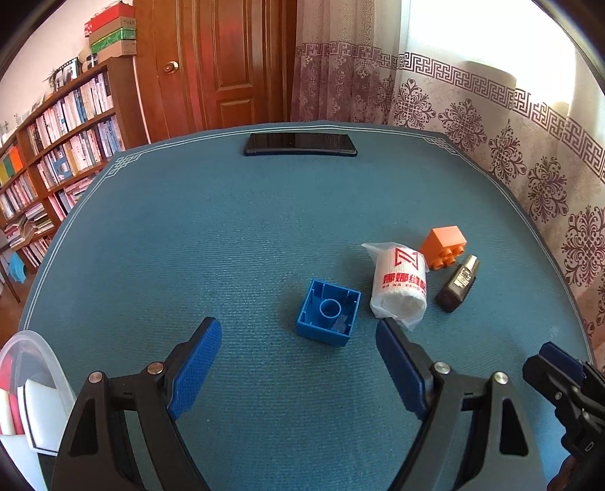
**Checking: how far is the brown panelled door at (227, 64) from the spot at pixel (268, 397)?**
around 1.255 m

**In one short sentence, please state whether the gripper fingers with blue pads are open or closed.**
The gripper fingers are open.

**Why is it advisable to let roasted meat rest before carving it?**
Resting helps the meat retain its juices when it is carved.

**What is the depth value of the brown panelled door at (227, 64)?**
around 0.785 m

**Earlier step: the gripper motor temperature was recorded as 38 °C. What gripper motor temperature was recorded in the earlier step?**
38 °C

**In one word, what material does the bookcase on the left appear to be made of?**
Wood

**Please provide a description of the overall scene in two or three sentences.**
A blue-green tabletop holds a blue toy block, an orange toy block, a white plastic-wrapped item with red lettering, a small dark item with a metallic end and a flat black device. Black gripper fingers with blue pads extend into the foreground. Behind the table are a bookcase filled with books, a brown panelled door and a patterned curtain.

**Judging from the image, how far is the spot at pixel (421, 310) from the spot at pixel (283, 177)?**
around 0.210 m

